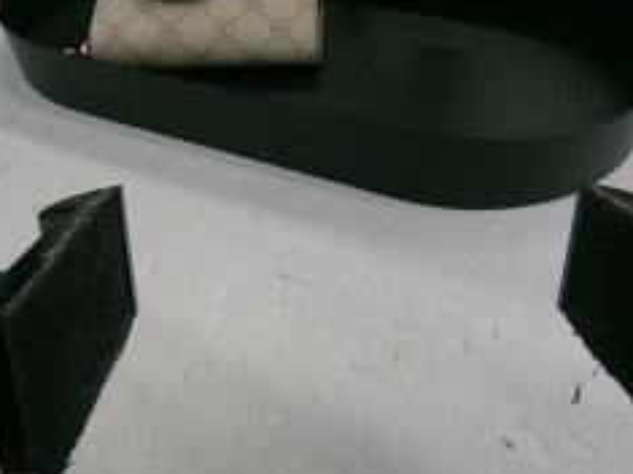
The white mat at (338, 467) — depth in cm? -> About 13.9 centimeters.
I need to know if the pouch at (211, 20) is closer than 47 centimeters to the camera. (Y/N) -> Y.
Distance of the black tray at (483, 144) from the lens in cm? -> About 18.4 centimeters from the camera.
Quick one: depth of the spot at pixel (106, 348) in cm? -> The spot at pixel (106, 348) sits about 9.7 centimeters away.
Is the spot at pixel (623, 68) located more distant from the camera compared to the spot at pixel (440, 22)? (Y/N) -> N.
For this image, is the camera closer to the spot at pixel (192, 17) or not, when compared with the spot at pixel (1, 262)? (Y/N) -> N.
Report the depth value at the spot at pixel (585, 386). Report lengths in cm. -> That's 15.5 centimeters.
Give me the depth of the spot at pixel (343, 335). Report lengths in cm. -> Around 16.8 centimeters.
